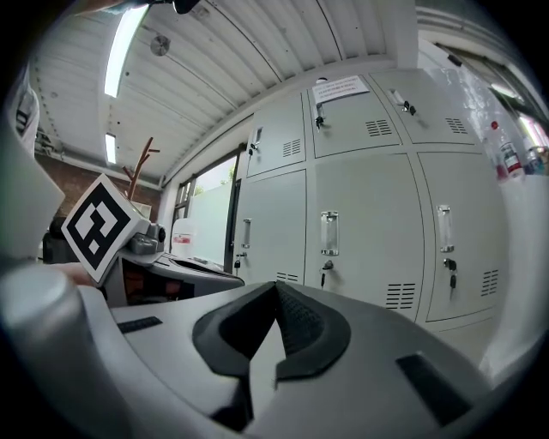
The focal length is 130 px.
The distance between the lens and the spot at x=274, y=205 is 42.0 centimetres.
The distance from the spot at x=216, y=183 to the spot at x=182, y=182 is 187.3 centimetres.
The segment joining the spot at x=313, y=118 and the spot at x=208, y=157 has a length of 237.0 centimetres.
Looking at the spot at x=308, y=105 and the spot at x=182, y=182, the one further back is the spot at x=182, y=182.
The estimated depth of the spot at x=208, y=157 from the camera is 215.2 centimetres.
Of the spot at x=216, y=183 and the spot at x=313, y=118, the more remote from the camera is the spot at x=216, y=183.
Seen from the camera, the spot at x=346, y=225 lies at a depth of 29.2 centimetres.
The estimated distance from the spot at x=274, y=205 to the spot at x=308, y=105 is 44.2 centimetres.
